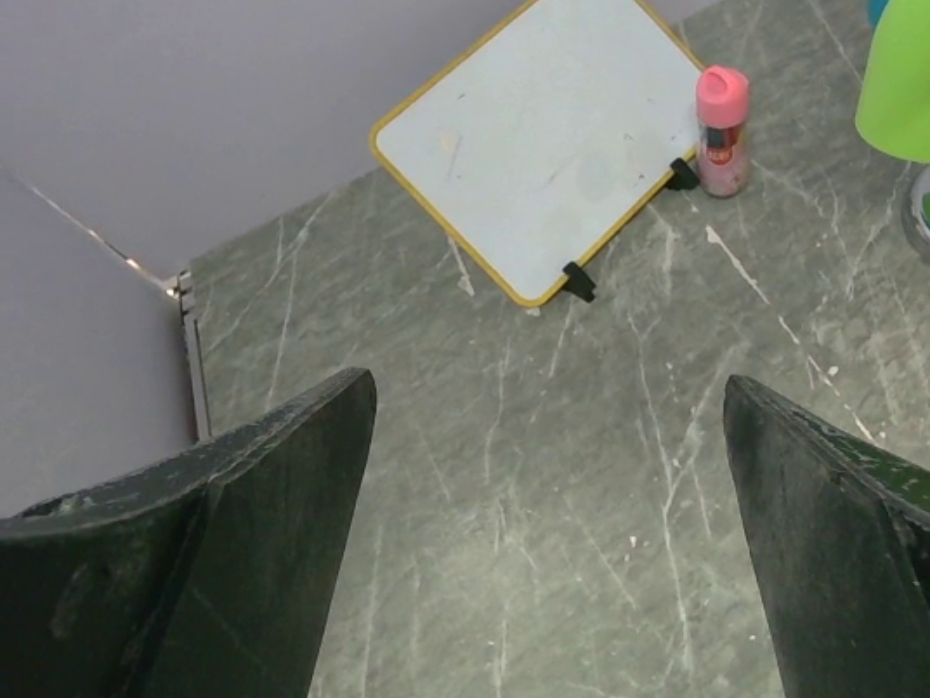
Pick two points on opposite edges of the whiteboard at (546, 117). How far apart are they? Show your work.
Physical span ~ 21.0 cm
Opposite edges: (475, 44), (636, 210)
Span in pixels = sqrt((636 - 475)**2 + (210 - 44)**2) = 231 px
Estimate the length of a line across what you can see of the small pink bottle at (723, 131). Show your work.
Physical span ~ 3.6 cm
Opposite edges: (701, 131), (745, 131)
Span in pixels = 745 - 701 = 44 px
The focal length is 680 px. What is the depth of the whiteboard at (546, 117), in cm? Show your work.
Distance = focal length * physical span / span in pixels = 680 * 21.0 / 231 = 61.8 cm
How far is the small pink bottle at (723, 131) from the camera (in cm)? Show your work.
Distance = focal length * physical span / span in pixels = 680 * 3.6 / 44 = 55.6 cm
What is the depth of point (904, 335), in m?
0.536
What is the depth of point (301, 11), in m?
0.611
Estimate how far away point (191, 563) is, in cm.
7.7
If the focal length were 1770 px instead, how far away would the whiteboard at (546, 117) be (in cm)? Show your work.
Distance = focal length * physical span / span in pixels = 1770 * 21.0 / 231 = 160.9 cm
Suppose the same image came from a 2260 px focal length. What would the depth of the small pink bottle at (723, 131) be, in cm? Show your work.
Distance = focal length * physical span / span in pixels = 2260 * 3.6 / 44 = 184.9 cm
